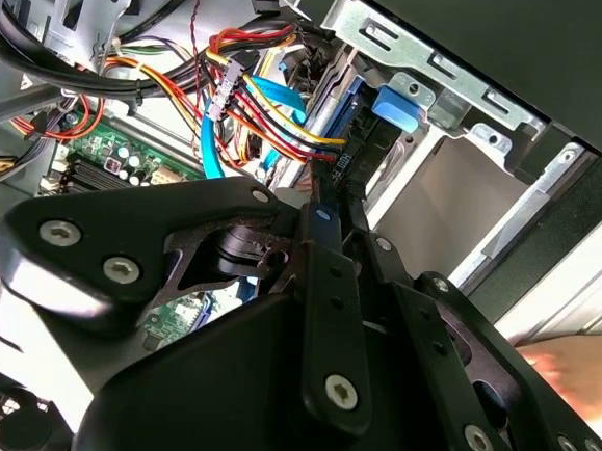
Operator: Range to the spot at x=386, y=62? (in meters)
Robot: 0.133 meters
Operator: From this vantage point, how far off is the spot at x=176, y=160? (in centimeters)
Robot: 31.7 centimeters
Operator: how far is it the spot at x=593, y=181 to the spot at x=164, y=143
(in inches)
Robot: 10.8 inches
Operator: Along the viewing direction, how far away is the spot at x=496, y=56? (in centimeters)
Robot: 12.6 centimeters
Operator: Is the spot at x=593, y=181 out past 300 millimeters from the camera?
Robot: No
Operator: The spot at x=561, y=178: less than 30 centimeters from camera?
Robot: Yes
